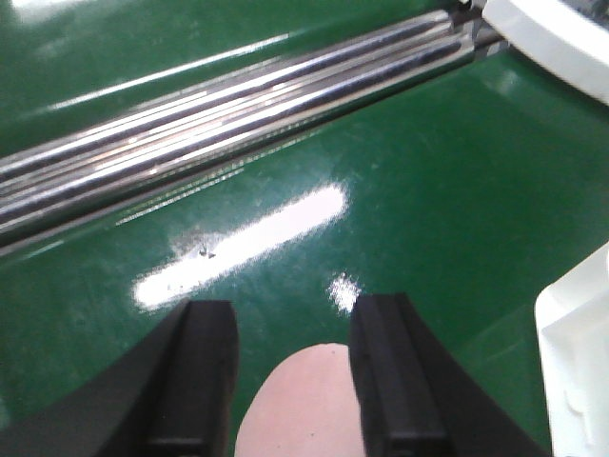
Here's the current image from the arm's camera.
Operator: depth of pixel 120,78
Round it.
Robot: Roughly 40 centimeters from the viewpoint.
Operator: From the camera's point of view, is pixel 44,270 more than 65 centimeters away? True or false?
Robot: false
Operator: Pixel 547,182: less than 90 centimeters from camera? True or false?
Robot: true
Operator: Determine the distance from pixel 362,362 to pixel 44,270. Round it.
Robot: I get 28 centimeters.
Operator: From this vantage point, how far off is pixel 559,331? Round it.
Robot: It's 29 centimeters away.
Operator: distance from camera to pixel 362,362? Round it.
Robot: Roughly 9 centimeters.
